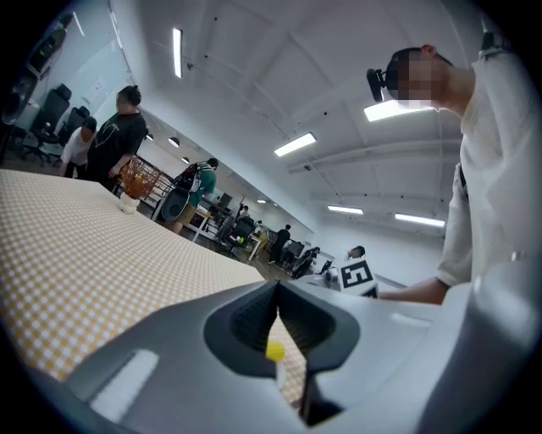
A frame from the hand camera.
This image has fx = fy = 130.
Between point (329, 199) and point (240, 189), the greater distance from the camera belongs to point (240, 189).
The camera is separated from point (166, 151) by 4.61 metres.
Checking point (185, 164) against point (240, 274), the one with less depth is point (240, 274).
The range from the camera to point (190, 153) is 5.00 metres.
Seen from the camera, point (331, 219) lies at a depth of 5.01 metres.
